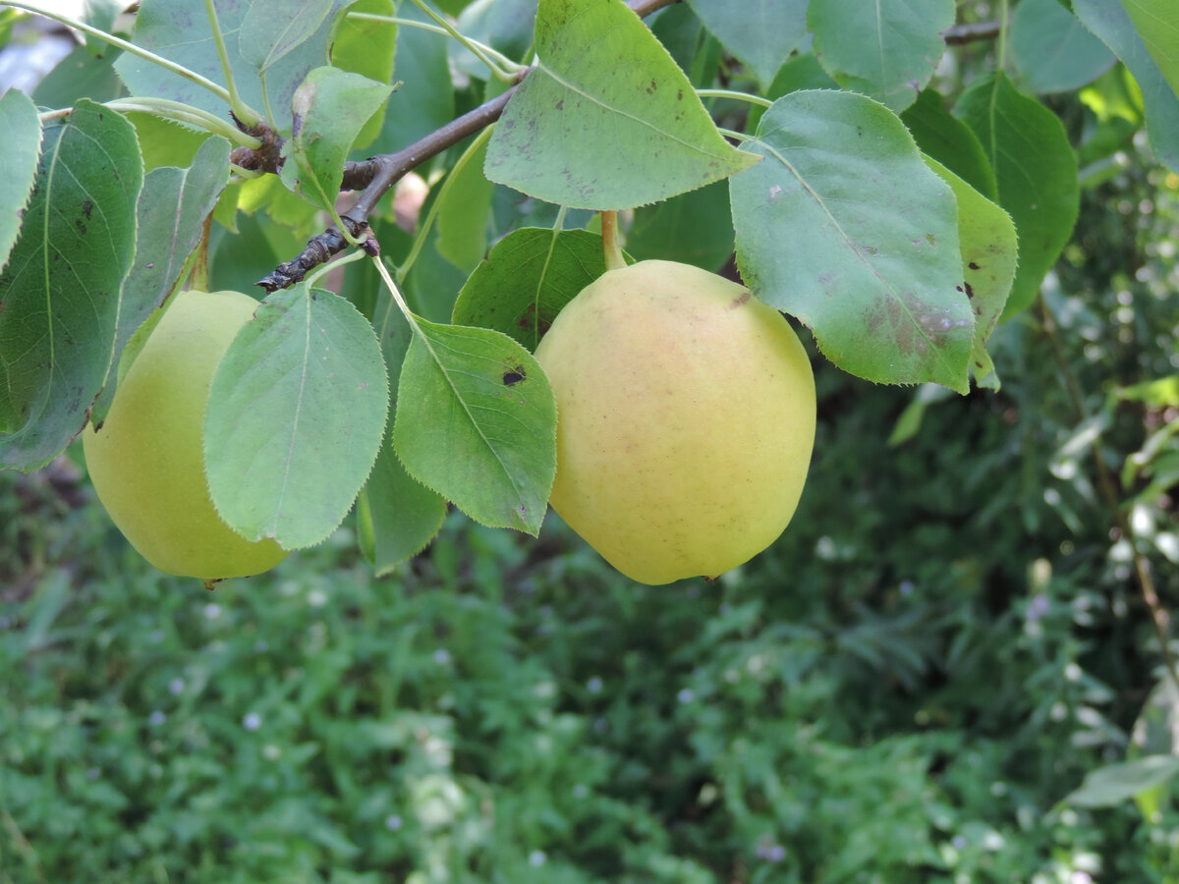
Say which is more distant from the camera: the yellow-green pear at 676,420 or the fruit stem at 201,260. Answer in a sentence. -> Of the yellow-green pear at 676,420 and the fruit stem at 201,260, the one sitting further away is the fruit stem.
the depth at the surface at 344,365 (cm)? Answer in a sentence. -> The surface at 344,365 is at a depth of 33.0 centimeters.
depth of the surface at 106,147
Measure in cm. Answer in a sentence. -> As far as I can tell, the surface at 106,147 is 33.4 centimeters from the camera.
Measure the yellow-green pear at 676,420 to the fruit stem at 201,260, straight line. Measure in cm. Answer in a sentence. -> Between the yellow-green pear at 676,420 and the fruit stem at 201,260, the distance is 13.3 centimeters.
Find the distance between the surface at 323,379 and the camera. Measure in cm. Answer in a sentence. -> The surface at 323,379 appears at a camera distance of 32.8 centimeters.
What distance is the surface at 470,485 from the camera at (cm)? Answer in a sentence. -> The distance from the camera to the surface at 470,485 comes out to 33.8 centimeters.
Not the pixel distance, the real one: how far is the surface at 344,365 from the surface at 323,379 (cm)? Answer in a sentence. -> The direct distance between the surface at 344,365 and the surface at 323,379 works out to 0.5 centimeters.
